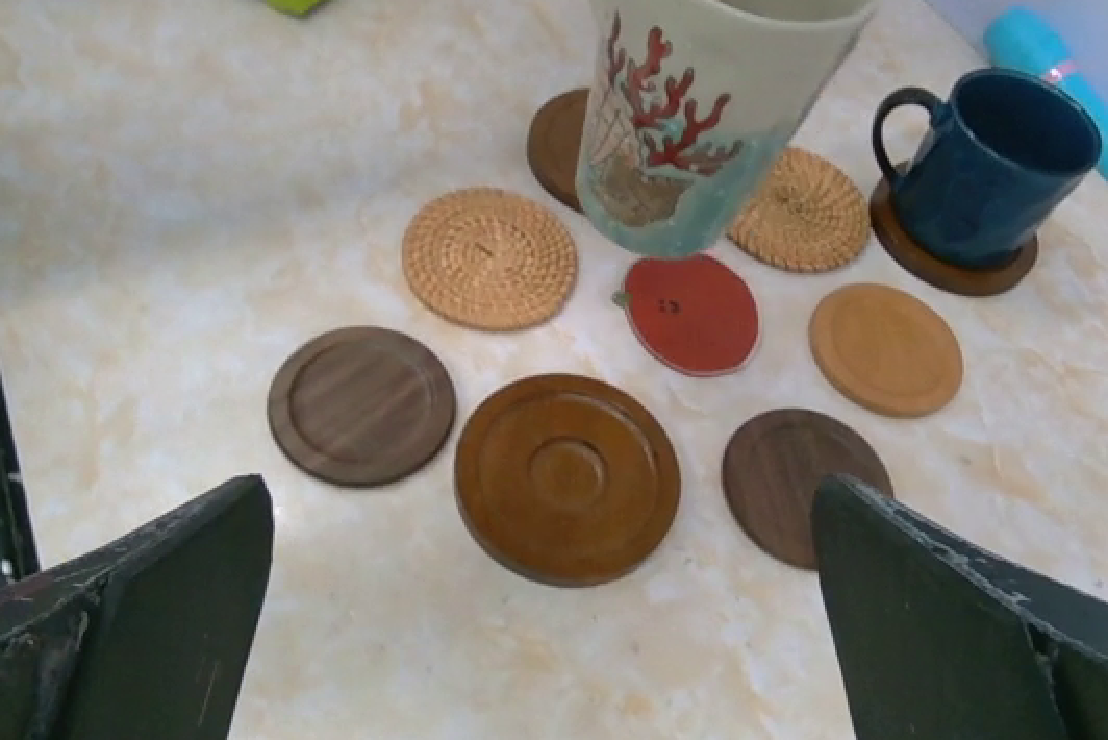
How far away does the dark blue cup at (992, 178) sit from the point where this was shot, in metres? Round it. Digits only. 0.50
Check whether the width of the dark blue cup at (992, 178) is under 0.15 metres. Yes
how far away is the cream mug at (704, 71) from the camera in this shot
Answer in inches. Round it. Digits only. 12
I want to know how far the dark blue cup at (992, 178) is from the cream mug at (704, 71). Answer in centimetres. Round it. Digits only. 28
